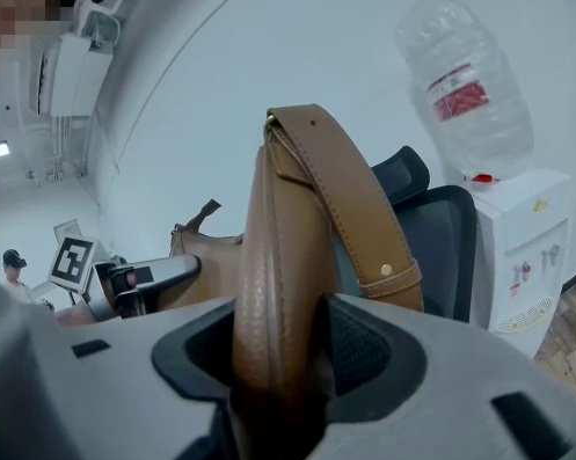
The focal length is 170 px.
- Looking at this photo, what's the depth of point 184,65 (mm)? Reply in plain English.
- The camera sees point 184,65 at a depth of 675 mm.
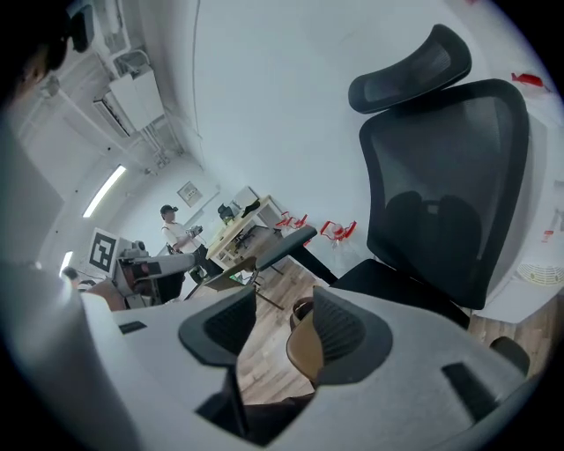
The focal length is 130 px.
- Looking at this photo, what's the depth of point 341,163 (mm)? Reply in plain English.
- The camera sees point 341,163 at a depth of 615 mm.
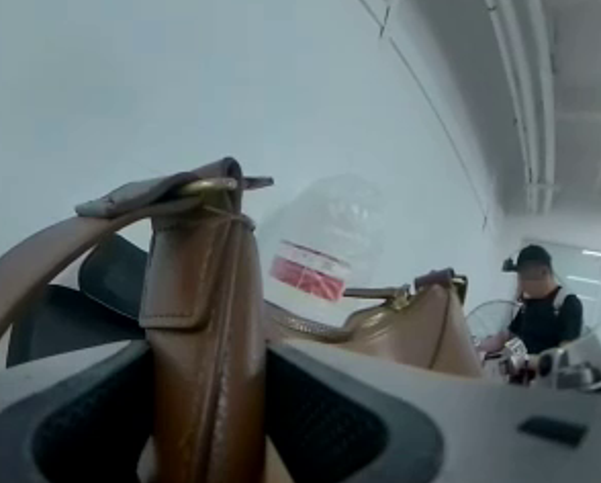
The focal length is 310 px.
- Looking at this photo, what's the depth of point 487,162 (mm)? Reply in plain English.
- The camera sees point 487,162 at a depth of 2723 mm.
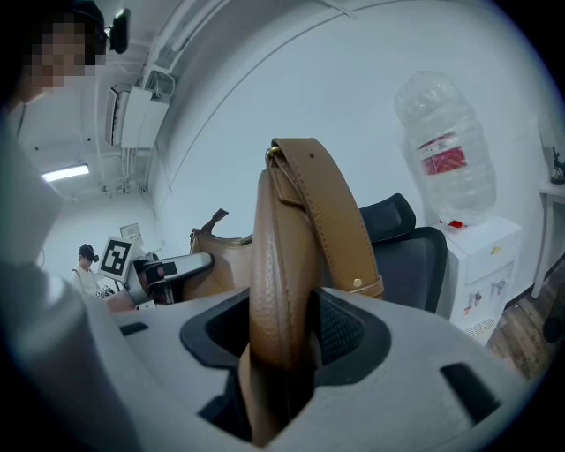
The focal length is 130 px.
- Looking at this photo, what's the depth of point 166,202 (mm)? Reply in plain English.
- The camera sees point 166,202 at a depth of 1837 mm.
